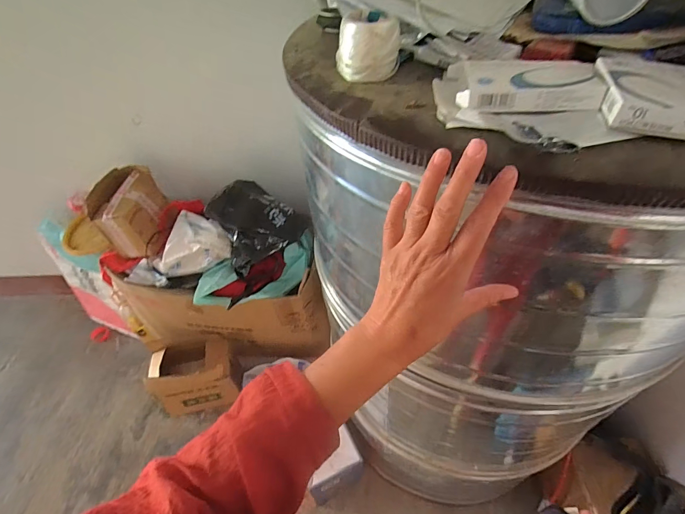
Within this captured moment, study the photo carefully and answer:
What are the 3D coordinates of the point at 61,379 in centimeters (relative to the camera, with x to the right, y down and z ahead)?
(-120.7, 52.3, 153.6)

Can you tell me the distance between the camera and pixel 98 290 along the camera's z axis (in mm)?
1500

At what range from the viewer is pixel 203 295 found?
107.0 cm

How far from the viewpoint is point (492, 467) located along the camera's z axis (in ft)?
3.623

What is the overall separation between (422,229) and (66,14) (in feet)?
6.892

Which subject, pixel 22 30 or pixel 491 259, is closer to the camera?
pixel 491 259

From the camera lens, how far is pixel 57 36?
1.608 m

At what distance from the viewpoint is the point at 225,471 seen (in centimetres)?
26.8

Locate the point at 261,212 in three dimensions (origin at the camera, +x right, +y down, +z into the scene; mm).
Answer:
(-247, -137, 1080)

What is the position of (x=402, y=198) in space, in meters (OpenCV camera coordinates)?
(0.052, -0.051, 0.303)

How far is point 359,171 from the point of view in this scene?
0.404 meters

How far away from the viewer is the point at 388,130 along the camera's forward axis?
334 millimetres

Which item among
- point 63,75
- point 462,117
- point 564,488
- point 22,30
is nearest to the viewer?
point 462,117

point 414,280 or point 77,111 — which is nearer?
point 414,280

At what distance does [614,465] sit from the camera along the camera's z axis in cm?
96.1

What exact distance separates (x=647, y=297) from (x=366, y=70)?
1.709 feet

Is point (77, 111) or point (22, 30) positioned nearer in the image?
point (22, 30)

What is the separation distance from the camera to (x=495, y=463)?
1099 mm

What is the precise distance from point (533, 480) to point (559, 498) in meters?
0.075

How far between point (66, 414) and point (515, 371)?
1.686m

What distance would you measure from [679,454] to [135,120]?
1.859 meters

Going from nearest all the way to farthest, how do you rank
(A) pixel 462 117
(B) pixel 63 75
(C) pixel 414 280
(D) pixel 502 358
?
(C) pixel 414 280 → (A) pixel 462 117 → (D) pixel 502 358 → (B) pixel 63 75

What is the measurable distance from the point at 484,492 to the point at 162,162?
160.9 cm
